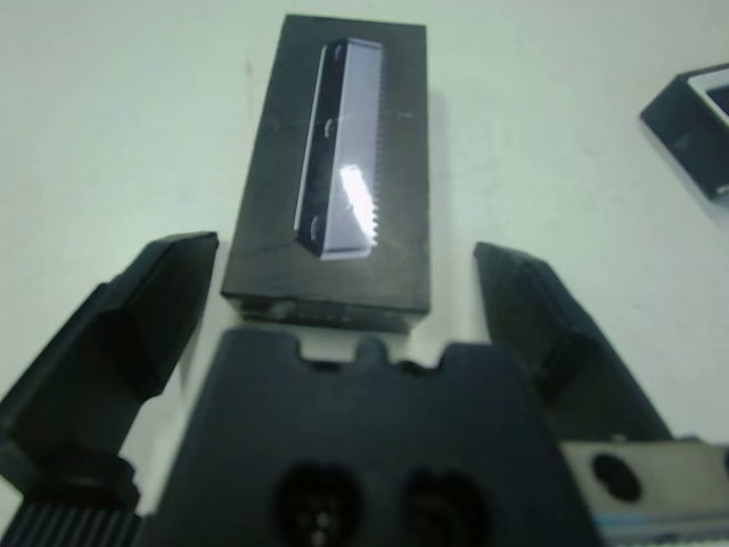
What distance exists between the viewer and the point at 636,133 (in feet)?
0.467

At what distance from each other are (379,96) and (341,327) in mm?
78

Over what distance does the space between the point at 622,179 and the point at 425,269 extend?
4.14 inches

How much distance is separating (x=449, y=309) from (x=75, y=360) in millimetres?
99

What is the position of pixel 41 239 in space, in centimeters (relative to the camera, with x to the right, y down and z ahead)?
(-10.4, -1.2, 11.5)

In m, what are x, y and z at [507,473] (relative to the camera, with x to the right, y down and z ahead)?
(0.020, 0.024, 0.041)

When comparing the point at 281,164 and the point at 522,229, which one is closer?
the point at 281,164

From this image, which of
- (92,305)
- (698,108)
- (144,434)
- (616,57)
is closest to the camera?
(92,305)

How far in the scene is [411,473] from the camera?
0.041m

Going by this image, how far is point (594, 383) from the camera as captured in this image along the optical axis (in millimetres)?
68

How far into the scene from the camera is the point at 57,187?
0.122m

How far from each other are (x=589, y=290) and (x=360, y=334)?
8.2 cm

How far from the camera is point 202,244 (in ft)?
0.332

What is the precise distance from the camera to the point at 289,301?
90 millimetres

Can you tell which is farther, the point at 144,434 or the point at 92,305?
the point at 144,434

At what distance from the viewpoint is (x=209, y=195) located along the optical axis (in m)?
0.123

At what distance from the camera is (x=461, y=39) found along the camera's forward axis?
0.518 feet

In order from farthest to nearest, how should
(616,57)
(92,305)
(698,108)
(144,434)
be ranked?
(616,57), (698,108), (144,434), (92,305)

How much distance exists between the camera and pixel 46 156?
0.415 ft

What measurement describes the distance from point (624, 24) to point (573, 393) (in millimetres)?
208

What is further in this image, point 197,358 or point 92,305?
point 197,358

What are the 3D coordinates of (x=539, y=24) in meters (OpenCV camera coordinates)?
(0.097, -0.125, 0.165)

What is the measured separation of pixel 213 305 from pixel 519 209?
0.115 m
